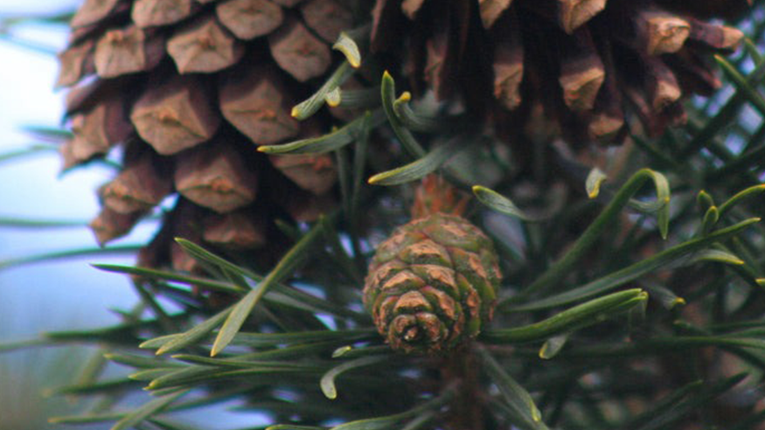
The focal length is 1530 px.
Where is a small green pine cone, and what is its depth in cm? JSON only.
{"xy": [432, 284], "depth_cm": 16.1}
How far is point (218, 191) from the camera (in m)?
0.176
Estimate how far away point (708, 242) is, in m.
0.156
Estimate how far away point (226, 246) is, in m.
0.180
